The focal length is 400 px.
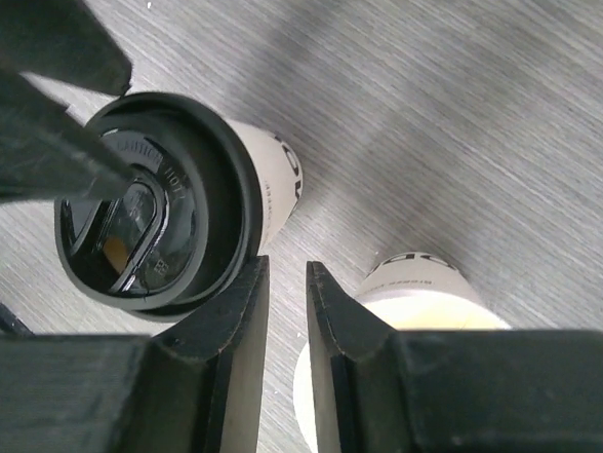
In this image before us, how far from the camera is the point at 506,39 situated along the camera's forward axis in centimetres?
20.8

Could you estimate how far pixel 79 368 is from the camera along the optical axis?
0.104ft

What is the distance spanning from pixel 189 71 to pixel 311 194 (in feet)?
0.376

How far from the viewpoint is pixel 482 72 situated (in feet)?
0.702

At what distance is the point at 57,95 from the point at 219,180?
0.236 meters

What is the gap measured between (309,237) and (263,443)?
0.162m

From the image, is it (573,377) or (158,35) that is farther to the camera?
(158,35)

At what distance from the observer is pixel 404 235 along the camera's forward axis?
0.241 m

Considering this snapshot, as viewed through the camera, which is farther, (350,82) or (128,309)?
(350,82)

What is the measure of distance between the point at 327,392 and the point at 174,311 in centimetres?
10.0

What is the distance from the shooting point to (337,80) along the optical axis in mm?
235

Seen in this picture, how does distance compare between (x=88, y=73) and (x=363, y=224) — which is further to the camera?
(x=363, y=224)

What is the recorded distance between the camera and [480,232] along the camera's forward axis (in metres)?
0.229

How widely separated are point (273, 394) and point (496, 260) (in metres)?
0.175

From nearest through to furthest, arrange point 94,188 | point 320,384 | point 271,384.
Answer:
point 320,384 → point 94,188 → point 271,384

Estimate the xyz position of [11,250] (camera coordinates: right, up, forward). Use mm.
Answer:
(-248, -20, 336)

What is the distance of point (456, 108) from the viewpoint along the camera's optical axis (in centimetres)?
22.0

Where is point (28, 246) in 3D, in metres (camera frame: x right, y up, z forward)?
(-0.230, -0.016, 0.330)

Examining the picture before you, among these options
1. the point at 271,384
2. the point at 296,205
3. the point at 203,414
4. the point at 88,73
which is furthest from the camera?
the point at 271,384

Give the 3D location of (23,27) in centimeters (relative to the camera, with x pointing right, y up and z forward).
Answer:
(-8.4, 6.0, 11.8)

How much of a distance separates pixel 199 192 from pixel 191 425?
8.8 cm

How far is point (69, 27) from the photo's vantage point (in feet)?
0.398

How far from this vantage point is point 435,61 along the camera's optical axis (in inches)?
8.63
